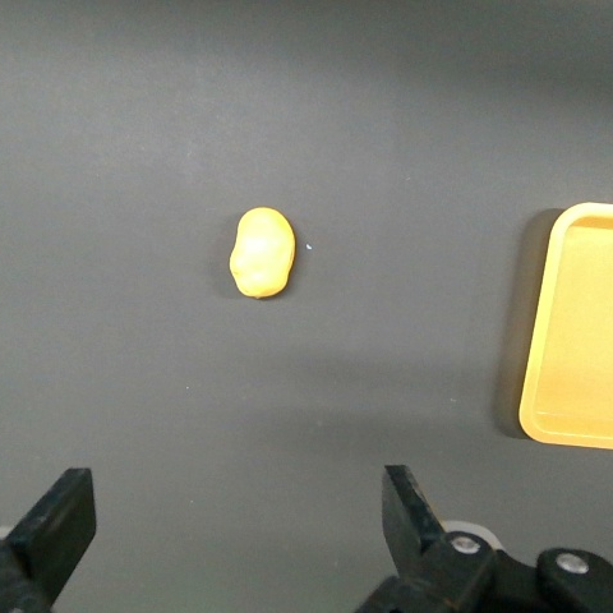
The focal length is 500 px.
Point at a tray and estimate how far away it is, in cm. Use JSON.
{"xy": [600, 373], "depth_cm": 55.5}
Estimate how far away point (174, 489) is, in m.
0.599
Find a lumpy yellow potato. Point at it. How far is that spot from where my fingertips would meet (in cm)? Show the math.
Where the fingertips would meet: at (239, 499), depth ~ 16.4 cm
Lumpy yellow potato: at (262, 254), depth ~ 50.1 cm
Forward = object depth - fingertip depth = 50.1 - 16.4 = 33.7 cm
Right of the fingertips ~ 0.2 cm
Down from the fingertips ~ -12.0 cm
Distance = sqrt(forward**2 + right**2 + down**2) = sqrt(33.7**2 + 0.2**2 + (-12.0)**2) = 35.8 cm
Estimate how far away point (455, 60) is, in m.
0.512
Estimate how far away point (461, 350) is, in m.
0.560
